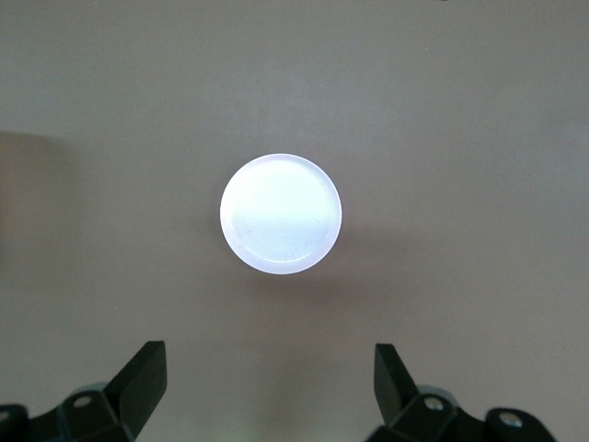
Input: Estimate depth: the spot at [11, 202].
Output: 56.4 centimeters
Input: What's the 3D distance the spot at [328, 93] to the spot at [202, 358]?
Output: 47.6 centimeters
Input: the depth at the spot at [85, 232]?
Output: 56.9 centimeters
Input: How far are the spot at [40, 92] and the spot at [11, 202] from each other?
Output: 18.0 centimeters
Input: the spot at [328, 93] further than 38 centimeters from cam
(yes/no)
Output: yes
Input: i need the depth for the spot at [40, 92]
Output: 53.4 centimeters
